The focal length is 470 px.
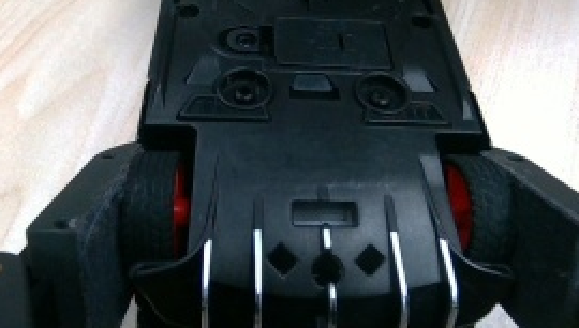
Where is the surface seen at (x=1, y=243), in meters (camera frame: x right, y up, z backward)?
(-0.074, -0.020, -0.115)

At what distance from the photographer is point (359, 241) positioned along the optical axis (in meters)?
0.07

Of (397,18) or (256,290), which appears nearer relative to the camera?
(256,290)

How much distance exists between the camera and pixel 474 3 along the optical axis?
151 mm

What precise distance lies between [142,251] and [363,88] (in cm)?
4.8

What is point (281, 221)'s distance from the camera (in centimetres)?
7.0

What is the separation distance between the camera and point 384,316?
0.07 metres

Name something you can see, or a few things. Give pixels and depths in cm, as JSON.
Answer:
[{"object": "black toy car", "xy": [314, 99], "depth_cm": 8.4}]

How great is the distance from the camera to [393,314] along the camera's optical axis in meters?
0.07

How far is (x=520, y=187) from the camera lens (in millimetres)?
77

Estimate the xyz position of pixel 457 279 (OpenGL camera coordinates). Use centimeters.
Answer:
(2.5, -1.7, -7.1)

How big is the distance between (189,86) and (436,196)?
0.05 m

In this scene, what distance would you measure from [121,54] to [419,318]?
0.378 feet

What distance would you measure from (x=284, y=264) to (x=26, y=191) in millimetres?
88

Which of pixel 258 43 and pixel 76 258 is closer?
pixel 76 258

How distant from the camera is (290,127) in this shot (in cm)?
8.0

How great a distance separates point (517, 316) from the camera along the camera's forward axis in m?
0.08

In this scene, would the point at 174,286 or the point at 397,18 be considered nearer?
the point at 174,286
